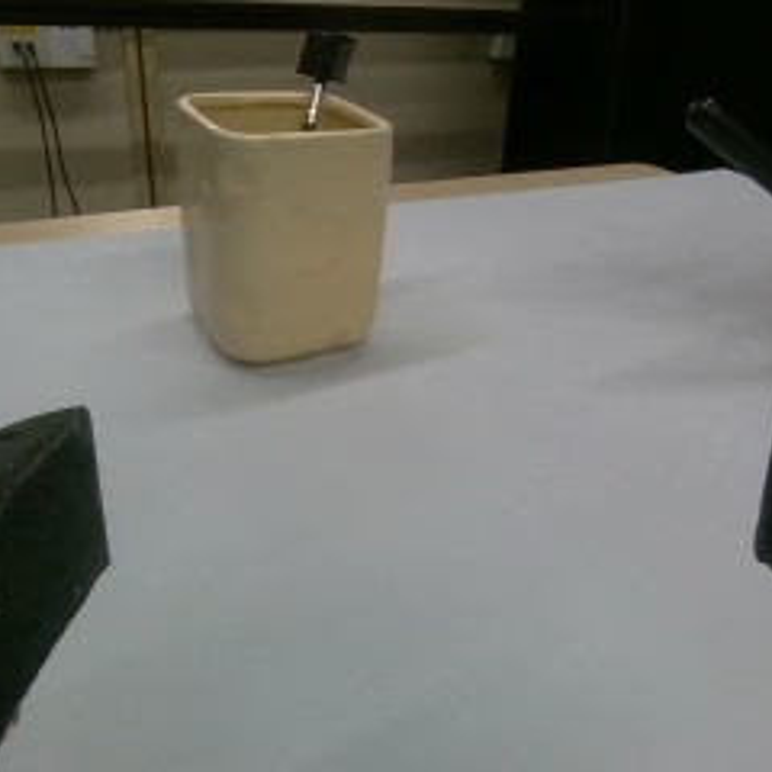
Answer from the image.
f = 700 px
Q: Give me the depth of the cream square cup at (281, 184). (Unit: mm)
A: about 282 millimetres
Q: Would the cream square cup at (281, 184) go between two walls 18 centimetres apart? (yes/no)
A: yes
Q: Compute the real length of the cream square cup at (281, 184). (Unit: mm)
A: about 131 millimetres
